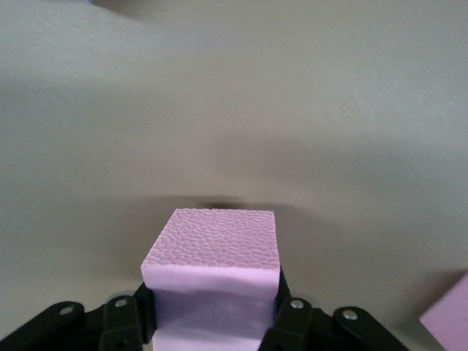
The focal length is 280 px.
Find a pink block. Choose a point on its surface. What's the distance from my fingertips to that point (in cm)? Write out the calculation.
Where the fingertips would meet: at (218, 285), depth ≈ 16.4 cm
Pink block: at (210, 268), depth ≈ 11.5 cm
Forward = object depth − fingertip depth = 11.5 − 16.4 = -4.9 cm
Right of the fingertips ≈ 0.0 cm
Down from the fingertips ≈ -2.6 cm
Total distance = √(forward² + right² + down²) = √((-4.9)² + 0.0² + (-2.6)²) = 5.5 cm
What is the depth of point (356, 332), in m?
0.097
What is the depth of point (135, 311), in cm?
10.7
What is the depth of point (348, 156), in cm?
20.2
